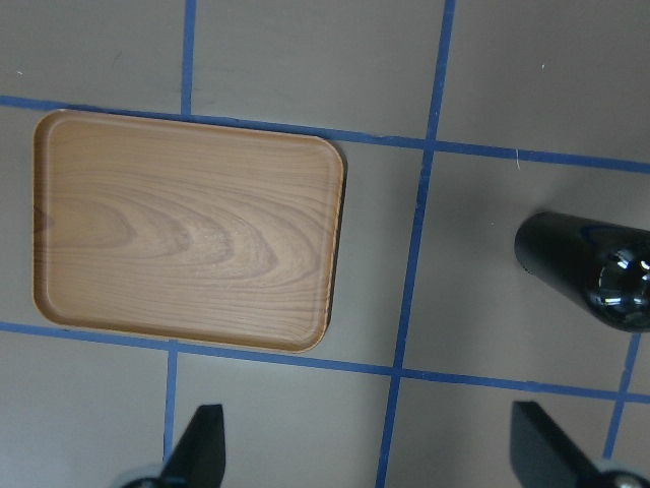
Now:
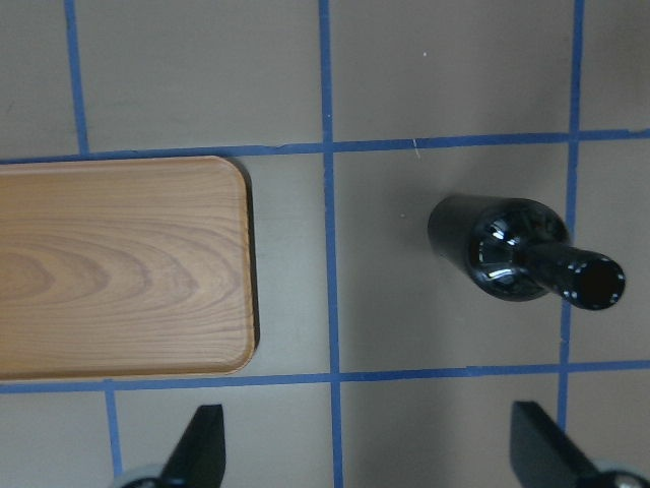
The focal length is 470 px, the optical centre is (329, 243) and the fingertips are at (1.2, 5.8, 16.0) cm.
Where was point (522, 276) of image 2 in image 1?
[639, 307]
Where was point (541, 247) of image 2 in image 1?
out of view
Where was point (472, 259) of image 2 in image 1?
[589, 282]
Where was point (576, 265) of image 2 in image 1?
out of view
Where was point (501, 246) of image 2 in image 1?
[624, 276]
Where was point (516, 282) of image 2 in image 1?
[630, 312]
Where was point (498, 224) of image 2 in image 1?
[623, 254]
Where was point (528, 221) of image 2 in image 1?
out of view
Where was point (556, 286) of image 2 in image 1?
out of view
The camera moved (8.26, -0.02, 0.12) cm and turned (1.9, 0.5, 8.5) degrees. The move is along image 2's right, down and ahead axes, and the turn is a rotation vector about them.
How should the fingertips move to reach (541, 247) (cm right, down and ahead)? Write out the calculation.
Same point in image 1: out of view, so can't triangulate
Depth ≈ 27.9 cm
Right of the camera = (x - centre x) · depth / focal length = (541 - 329) · 27.9 / 470 = 12.6 cm
Down from the camera = (y - centre y) · depth / focal length = (247 - 243) · 27.9 / 470 = 0.2 cm
From the fingertips = (right, down, depth) - fingertips = (12.6, 0.2, 27.9) - (1.2, 5.8, 16.0) = (11.4, -5.6, 11.9) cm
Would closing now pinch that exact spot? no
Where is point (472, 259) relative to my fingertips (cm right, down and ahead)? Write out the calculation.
Same point in image 1: (589, 282)
Lens distortion: small
Without the rotation = (589, 282) rotated by (-1.9, -0.5, -8.5) degrees = (588, 259)
Shift in x = 588 - 472 = 116 px
Pixels from centre = 588 - 329 = 259 px
Depth = (focal length · move right - pixels from centre · move ahead) / shift = (470 · 8.26 - 259 · 0.12) / 116 = (3882.2 - 31.08) / 116 = 3851.12 / 116 = 33.2 cm
Right of the camera = (x - centre x) · depth / focal length = (472 - 329) · 33.2 / 470 = 10.1 cm
Down from the camera = (y - centre y) · depth / focal length = (259 - 243) · 33.2 / 470 = 1.1 cm
From the fingertips = (right, down, depth) - fingertips = (10.1, 1.1, 33.2) - (1.2, 5.8, 16.0) = (8.9, -4.7, 17.2) cm
Would closing now pinch that exact spot? no
